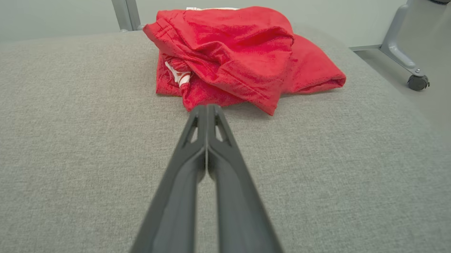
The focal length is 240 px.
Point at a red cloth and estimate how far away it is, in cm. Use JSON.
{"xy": [252, 62], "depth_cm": 23.5}
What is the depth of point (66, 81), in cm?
30.2
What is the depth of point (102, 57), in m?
0.348
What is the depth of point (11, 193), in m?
0.189
